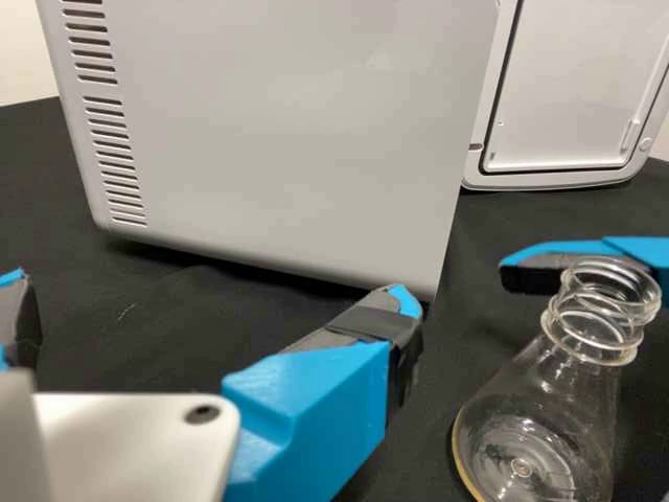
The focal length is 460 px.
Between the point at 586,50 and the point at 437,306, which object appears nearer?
the point at 437,306

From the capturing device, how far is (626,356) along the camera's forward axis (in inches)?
7.89

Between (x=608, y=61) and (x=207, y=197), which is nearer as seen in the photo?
(x=207, y=197)

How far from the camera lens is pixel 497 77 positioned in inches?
19.58

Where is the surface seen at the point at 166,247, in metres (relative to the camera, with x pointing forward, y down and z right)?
(0.407, -0.005, -0.143)

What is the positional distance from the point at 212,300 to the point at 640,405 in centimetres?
31.3

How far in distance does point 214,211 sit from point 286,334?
11.0 centimetres

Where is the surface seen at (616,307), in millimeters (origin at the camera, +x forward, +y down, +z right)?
(194, 23, 117)

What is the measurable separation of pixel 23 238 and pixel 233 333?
24.8 cm

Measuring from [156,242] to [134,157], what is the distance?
78 millimetres

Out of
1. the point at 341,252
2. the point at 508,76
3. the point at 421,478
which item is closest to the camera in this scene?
the point at 421,478

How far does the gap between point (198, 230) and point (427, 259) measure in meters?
0.184

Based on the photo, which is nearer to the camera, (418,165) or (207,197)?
(418,165)

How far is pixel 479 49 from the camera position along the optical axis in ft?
0.821

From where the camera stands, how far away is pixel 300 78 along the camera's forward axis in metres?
0.288

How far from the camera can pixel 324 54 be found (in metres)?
0.275

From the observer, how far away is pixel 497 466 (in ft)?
0.775

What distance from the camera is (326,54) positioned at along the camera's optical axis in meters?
0.275

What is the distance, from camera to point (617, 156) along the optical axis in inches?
23.58

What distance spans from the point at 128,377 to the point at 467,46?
0.287 meters

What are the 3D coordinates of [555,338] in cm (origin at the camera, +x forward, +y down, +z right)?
(21.0, 3.8, 10.0)

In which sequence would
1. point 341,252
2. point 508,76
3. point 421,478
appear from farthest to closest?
1. point 508,76
2. point 341,252
3. point 421,478

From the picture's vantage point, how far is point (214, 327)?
350mm
